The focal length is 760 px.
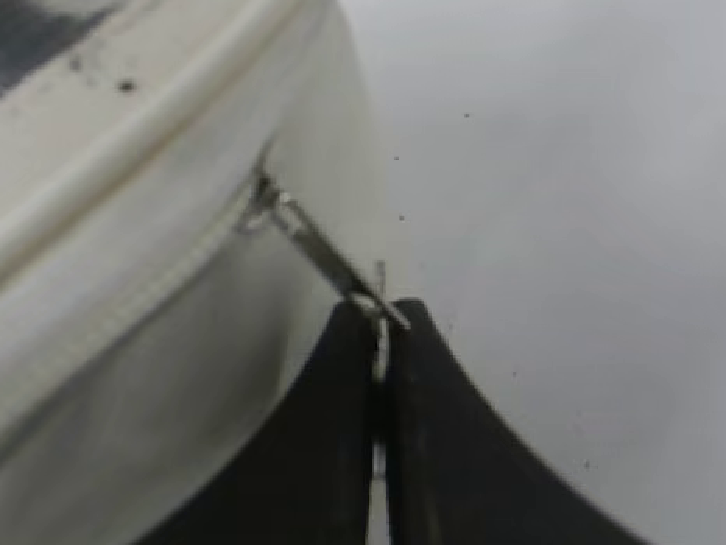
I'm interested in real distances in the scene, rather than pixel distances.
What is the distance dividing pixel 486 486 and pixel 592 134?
126 mm

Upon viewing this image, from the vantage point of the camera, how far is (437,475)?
0.248ft

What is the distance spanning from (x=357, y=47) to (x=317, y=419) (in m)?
0.133

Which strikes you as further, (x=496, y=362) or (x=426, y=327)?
(x=496, y=362)

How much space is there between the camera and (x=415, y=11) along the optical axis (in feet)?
0.644

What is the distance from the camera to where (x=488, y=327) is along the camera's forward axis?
0.569ft

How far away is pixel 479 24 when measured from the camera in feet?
0.630

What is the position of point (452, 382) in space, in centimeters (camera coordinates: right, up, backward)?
(1.1, -1.3, -9.3)

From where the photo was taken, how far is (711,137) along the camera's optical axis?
0.174 meters

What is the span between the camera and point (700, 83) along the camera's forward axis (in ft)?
0.581

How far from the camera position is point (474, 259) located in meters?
0.178

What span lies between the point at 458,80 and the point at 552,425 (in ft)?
0.283

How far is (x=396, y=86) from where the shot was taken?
19.2 cm

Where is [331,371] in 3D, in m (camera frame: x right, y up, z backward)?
(-0.004, -0.012, -0.097)

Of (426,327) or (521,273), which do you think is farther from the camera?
(521,273)

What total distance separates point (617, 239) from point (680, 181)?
2.0cm

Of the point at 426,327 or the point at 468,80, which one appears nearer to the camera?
the point at 426,327

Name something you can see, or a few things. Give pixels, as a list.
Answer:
- zip track (108, 313)
